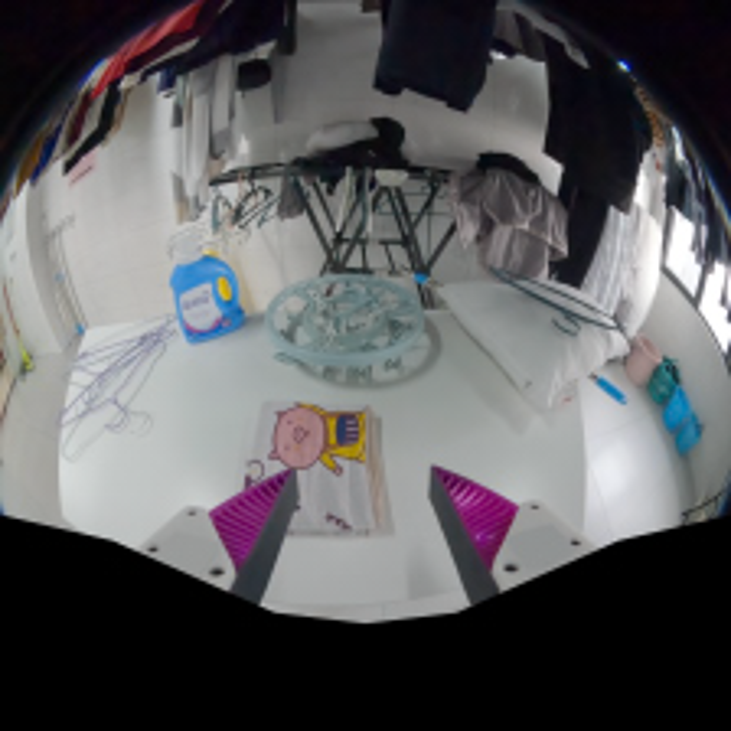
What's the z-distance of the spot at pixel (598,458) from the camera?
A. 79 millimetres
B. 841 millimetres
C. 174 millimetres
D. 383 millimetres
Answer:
D. 383 millimetres
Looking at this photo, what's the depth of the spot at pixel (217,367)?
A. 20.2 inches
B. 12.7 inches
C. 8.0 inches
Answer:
A. 20.2 inches
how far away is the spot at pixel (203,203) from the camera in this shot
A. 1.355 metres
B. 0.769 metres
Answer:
B. 0.769 metres
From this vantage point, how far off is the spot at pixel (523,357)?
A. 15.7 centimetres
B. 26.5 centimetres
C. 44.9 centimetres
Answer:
C. 44.9 centimetres
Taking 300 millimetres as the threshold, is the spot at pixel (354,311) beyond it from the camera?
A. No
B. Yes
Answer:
B. Yes
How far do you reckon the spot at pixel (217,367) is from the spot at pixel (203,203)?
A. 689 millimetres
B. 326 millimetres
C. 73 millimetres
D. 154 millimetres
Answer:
A. 689 millimetres
